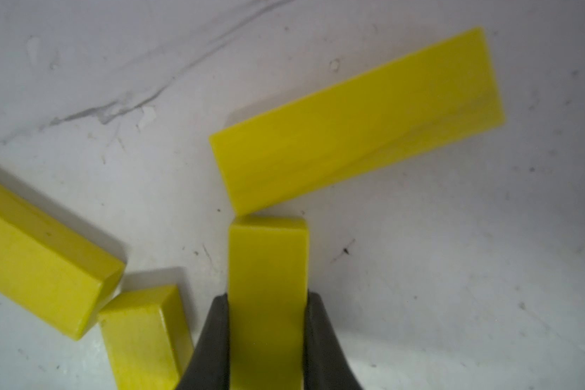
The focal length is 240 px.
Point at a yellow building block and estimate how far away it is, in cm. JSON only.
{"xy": [267, 242], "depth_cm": 7.8}
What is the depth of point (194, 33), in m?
0.090
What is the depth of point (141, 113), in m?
0.095
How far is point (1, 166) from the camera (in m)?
0.103
